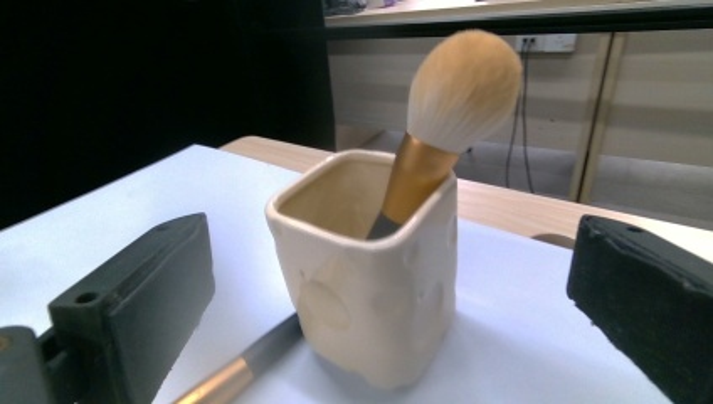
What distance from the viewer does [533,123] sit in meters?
1.29

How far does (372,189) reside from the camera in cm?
23.1

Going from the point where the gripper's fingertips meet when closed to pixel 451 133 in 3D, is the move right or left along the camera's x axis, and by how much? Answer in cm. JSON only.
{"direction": "right", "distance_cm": 3.4}

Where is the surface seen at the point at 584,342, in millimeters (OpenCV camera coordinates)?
(136, 83, 215)

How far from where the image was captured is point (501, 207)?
37.1 centimetres

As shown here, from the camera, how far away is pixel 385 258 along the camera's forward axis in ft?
0.49

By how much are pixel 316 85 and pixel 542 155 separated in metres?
0.90

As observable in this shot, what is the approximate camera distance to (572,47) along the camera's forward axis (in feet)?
3.63

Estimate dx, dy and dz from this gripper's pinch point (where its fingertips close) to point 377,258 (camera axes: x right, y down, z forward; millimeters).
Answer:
(0, 14, 36)

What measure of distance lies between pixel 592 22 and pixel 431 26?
374 mm

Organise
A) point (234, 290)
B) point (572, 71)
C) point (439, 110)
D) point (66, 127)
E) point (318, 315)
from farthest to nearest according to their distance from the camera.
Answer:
point (572, 71) > point (66, 127) > point (234, 290) > point (318, 315) > point (439, 110)

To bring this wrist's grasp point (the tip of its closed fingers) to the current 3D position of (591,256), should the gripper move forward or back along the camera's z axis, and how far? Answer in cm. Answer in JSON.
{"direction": "back", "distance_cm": 3.8}

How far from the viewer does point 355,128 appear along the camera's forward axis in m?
1.77

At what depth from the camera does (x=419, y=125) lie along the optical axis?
0.551 ft

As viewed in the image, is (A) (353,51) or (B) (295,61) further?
(A) (353,51)

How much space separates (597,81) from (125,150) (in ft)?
4.93

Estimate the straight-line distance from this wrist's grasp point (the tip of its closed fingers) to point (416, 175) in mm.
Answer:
72

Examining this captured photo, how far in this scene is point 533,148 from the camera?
1.41 metres

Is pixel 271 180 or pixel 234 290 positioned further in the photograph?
pixel 271 180

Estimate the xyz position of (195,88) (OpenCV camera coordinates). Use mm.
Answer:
(-580, -416, 1324)

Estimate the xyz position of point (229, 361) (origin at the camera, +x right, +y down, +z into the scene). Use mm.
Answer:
(-75, 95, 217)

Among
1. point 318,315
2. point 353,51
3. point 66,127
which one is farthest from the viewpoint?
point 353,51

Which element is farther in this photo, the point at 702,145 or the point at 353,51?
the point at 353,51

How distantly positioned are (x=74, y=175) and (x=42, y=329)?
1.00 meters

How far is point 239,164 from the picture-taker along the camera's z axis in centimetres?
51.0

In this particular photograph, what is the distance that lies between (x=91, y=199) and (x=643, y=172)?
5.108 ft

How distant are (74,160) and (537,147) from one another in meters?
1.51
